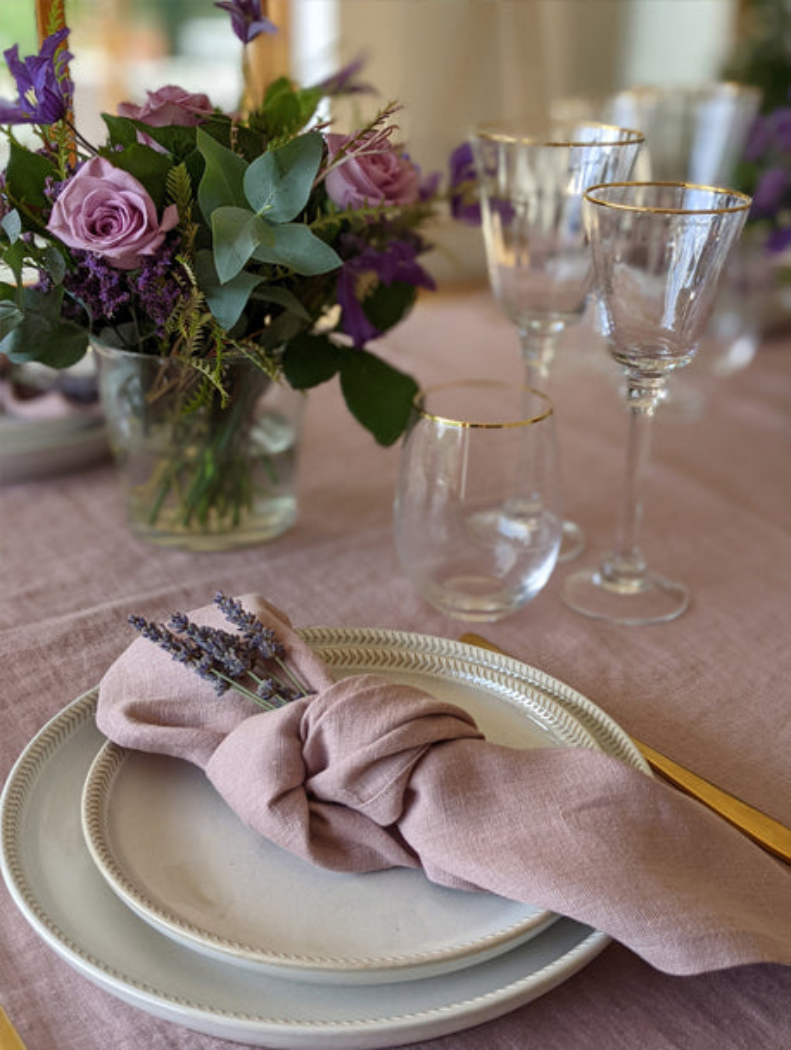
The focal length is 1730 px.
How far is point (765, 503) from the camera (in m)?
0.927
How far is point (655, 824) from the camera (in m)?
0.592
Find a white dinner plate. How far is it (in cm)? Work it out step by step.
Position in the image: (304, 898)
Endpoints: (107, 881), (591, 743)
Size in the image = √((591 − 107)² + (881 − 743)²) = 503 px
Real size ≈ 17.5 cm
Distance from the camera = focal length × real size ÷ size in the image = 1730 × 17.5 ÷ 503 = 60.2 cm
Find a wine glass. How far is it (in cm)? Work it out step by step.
Position in the image: (650, 346)
Endpoints: (619, 622), (670, 183)
Size in the image = √((670 − 619)² + (622 − 183)²) = 442 px
Real size ≈ 18.8 cm
Distance from the camera = focal length × real size ÷ size in the image = 1730 × 18.8 ÷ 442 = 73.6 cm
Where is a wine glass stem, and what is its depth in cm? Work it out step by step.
Position in the image: (636, 474)
Endpoints: (622, 591), (645, 377)
Size in the image = √((645 − 622)² + (591 − 377)²) = 215 px
Real size ≈ 10.2 cm
Distance from the camera = focal length × real size ÷ size in the image = 1730 × 10.2 ÷ 215 = 82.1 cm
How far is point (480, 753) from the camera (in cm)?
61.4
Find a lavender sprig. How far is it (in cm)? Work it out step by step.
Position in the image: (228, 653)
Endpoints: (132, 615), (311, 691)
Size in the image = √((311 − 132)² + (691 − 615)²) = 194 px
Real size ≈ 7.3 cm
Distance from the camera = focal length × real size ÷ size in the image = 1730 × 7.3 ÷ 194 = 65.1 cm
